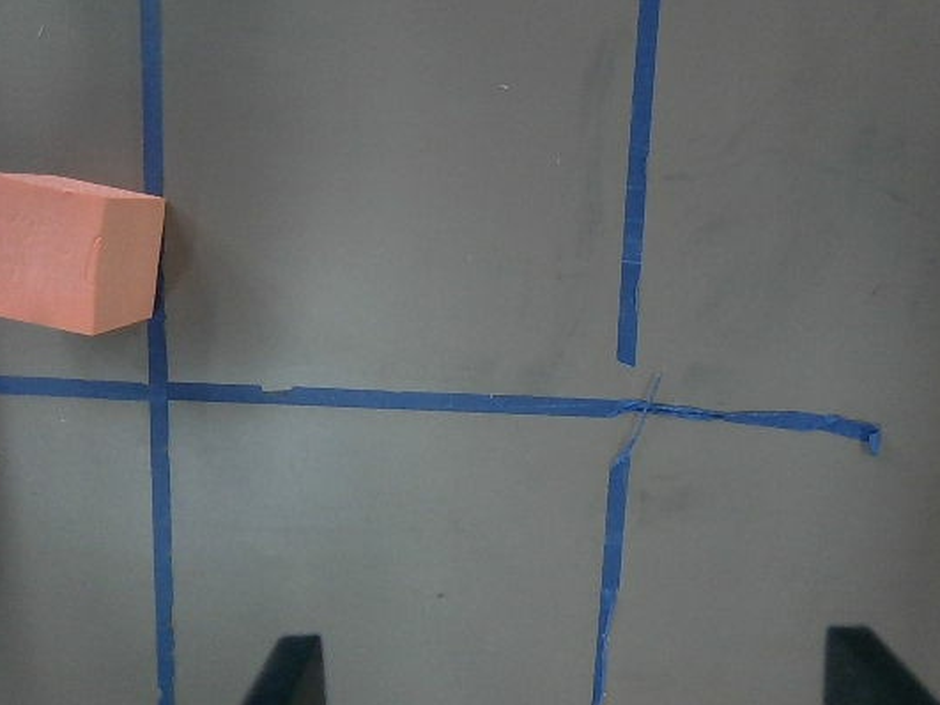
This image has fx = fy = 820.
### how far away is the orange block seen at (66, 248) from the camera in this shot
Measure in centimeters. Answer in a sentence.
The estimated depth of the orange block seen at (66, 248) from the camera is 36.8 cm.

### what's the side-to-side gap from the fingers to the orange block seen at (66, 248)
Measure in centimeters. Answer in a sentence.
The lateral offset of the orange block seen at (66, 248) from the gripper fingertips is 21.2 cm to the left.

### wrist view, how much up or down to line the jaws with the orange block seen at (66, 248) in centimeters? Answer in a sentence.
The TCP, moving up or down in the tool frame to center on the orange block seen at (66, 248), needs to go 8.3 cm up.

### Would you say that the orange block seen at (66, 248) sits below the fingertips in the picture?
No.

